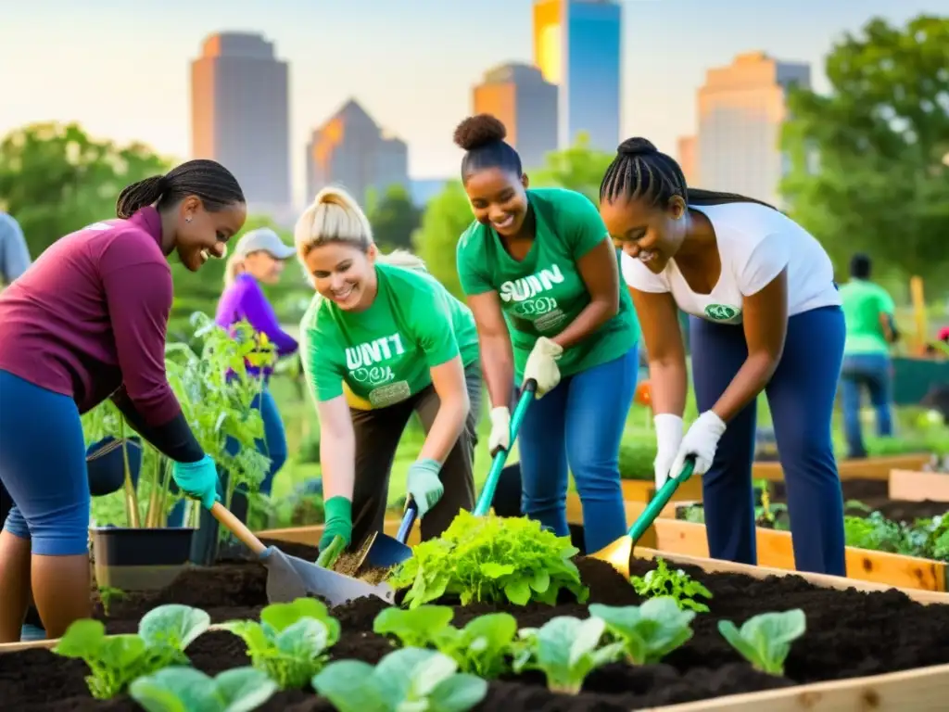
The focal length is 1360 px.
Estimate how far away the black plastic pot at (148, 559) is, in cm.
440.6
